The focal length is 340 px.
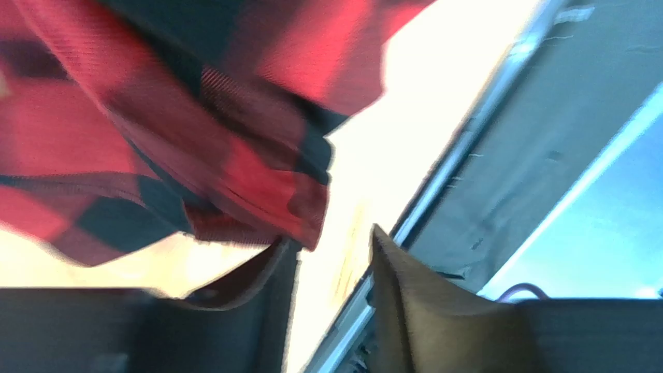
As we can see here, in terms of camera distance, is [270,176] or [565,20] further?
[565,20]

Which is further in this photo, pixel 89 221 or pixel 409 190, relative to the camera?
pixel 409 190

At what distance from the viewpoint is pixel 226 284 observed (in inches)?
3.19

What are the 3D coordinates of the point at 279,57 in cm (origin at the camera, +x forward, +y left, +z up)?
(12.7, 2.1, 5.0)

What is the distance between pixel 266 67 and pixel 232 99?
0.059 feet

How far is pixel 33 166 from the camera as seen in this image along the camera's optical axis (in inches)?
5.31

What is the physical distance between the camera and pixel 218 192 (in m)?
0.135

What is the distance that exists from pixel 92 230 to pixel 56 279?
6.7 centimetres

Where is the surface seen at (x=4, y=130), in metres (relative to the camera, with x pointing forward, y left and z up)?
(0.128, 0.128, 0.023)

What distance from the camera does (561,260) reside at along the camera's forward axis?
1.134 ft

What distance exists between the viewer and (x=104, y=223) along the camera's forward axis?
0.533ft

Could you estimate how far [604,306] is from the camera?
0.107ft

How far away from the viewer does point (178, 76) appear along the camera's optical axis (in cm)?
12.4

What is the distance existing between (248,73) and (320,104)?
32 millimetres

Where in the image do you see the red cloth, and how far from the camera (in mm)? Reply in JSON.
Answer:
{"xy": [155, 116], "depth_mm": 122}

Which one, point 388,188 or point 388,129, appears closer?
point 388,129

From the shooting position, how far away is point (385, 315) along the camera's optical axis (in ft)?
0.331

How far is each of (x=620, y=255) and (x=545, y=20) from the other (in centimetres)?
33.0
